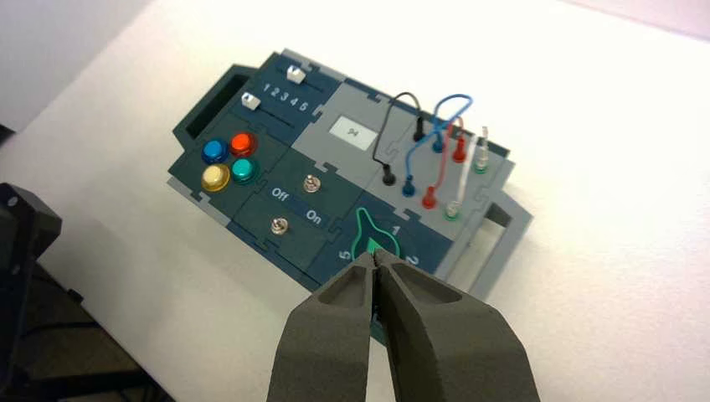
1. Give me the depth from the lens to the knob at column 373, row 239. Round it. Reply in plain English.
The distance from the camera to the knob at column 373, row 239 comes out to 33cm.
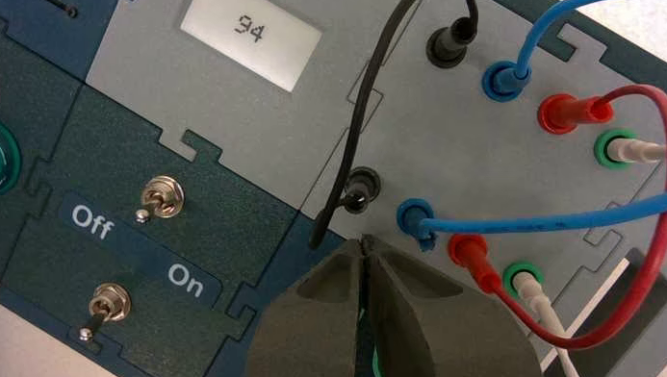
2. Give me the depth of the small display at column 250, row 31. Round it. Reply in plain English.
The distance from the camera to the small display at column 250, row 31 comes out to 15cm.
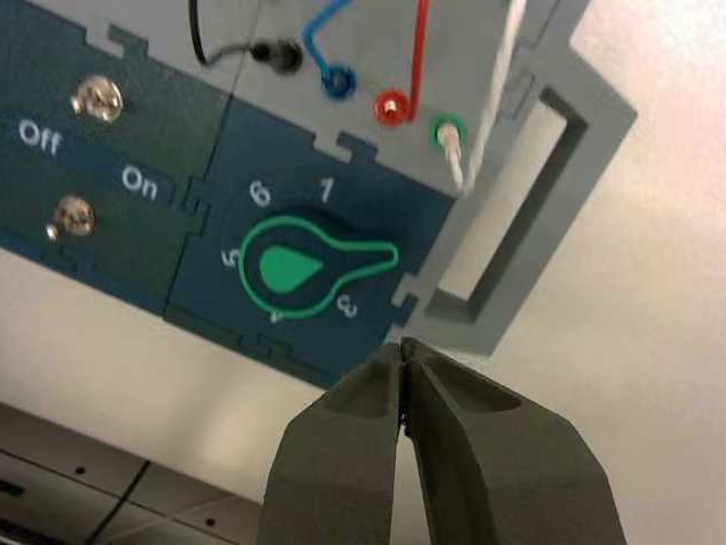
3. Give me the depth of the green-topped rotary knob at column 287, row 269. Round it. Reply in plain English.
The distance from the camera to the green-topped rotary knob at column 287, row 269 comes out to 19cm.
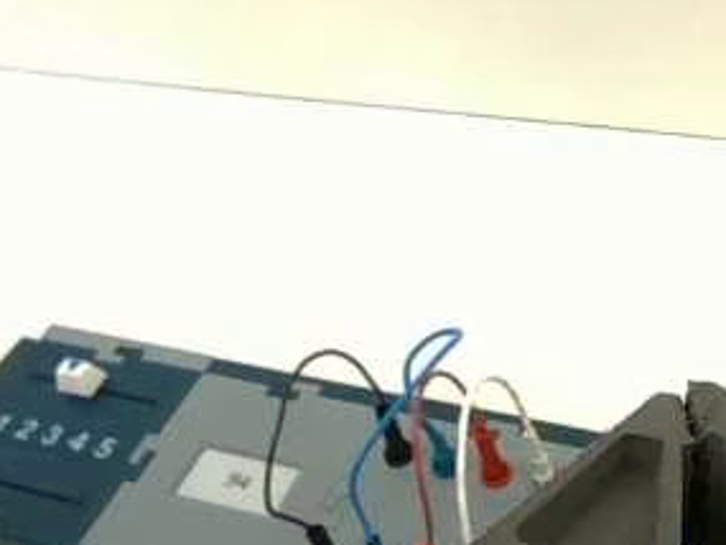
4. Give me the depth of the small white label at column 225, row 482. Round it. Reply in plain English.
The distance from the camera to the small white label at column 225, row 482 comes out to 49cm.
